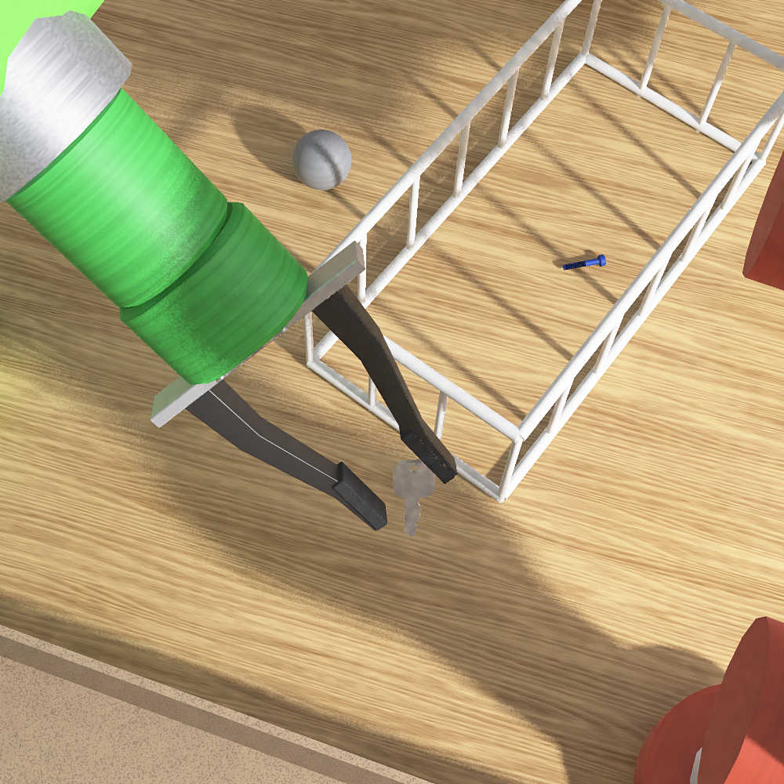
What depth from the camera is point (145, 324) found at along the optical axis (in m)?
0.500

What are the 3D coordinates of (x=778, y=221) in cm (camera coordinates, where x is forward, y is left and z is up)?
(53.8, -16.7, 7.4)

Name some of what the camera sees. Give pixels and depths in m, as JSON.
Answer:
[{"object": "ball", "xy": [321, 159], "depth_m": 0.807}]

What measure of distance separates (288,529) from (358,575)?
0.050 meters

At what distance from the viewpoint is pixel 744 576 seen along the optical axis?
73.1 cm

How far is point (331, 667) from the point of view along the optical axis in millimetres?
701

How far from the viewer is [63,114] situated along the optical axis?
44.2cm

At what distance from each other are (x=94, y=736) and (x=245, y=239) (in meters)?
0.327

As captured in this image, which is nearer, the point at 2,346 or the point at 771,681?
the point at 771,681

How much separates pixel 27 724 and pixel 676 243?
1.487 feet

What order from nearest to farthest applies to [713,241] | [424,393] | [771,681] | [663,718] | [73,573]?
[771,681]
[663,718]
[73,573]
[424,393]
[713,241]

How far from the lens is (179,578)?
721mm

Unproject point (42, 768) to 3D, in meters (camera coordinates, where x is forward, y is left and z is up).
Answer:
(0.671, 0.189, -0.203)

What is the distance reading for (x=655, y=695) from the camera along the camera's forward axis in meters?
0.700

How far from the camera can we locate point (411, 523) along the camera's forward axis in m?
0.587

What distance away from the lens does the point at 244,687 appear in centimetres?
69.5

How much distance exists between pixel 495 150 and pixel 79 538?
0.377 m

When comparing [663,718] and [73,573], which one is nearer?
[663,718]
